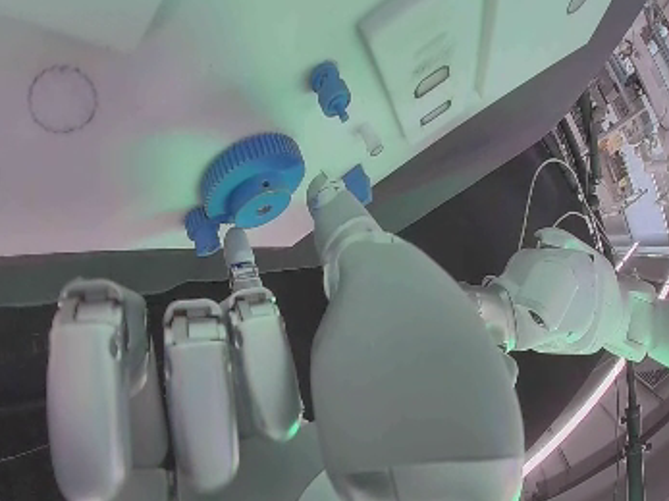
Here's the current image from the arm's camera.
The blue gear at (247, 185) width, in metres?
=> Looks like 0.056 m.
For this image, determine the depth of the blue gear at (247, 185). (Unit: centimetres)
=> Estimated at 12.7 cm.
